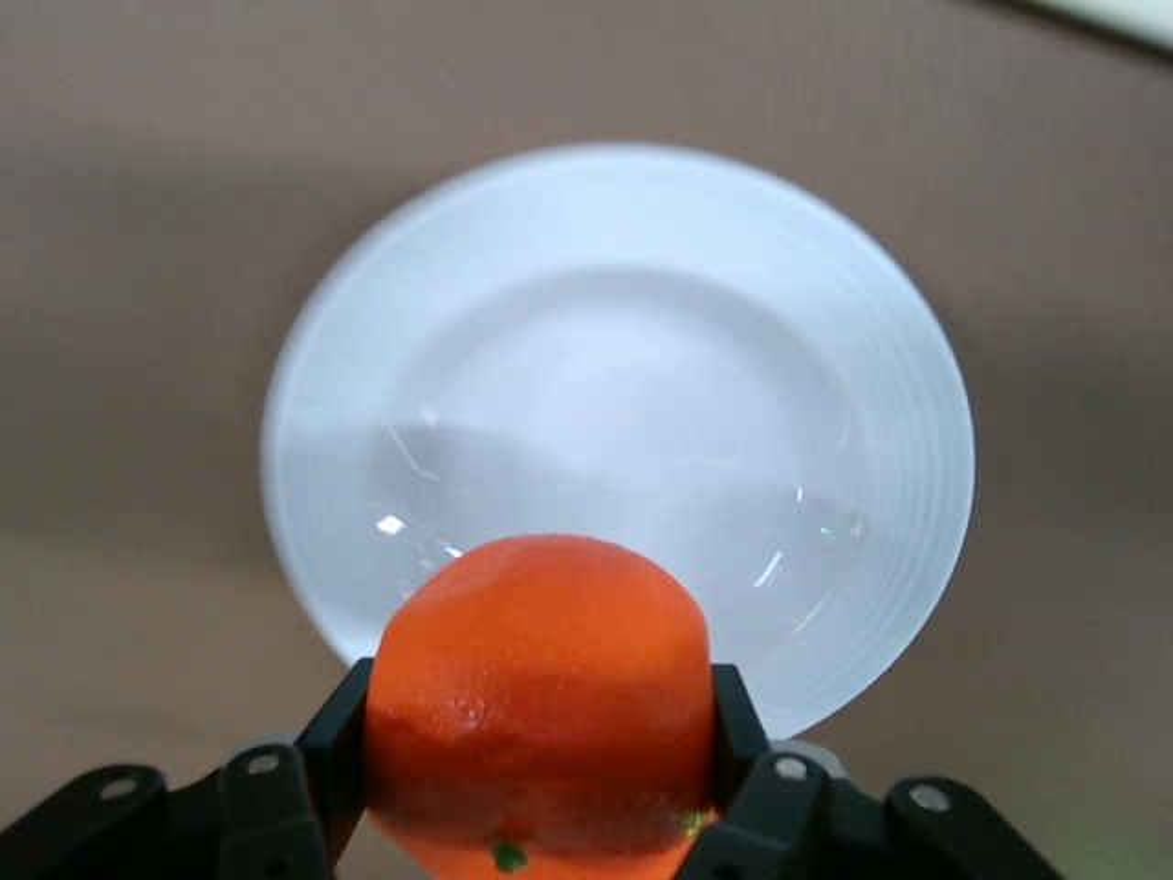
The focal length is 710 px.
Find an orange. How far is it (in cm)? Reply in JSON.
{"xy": [539, 734], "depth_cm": 11.4}
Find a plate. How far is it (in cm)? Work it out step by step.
Location: (636, 347)
Endpoints: (277, 363), (972, 485)
Size in pixels = sqrt((972 - 277)**2 + (485 - 363)**2) = 706 px
True size ~ 22.4 cm
Depth = focal length * true size / size in pixels = 710 * 22.4 / 706 = 22.5 cm
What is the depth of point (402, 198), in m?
0.214
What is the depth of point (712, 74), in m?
0.198
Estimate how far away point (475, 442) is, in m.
0.232
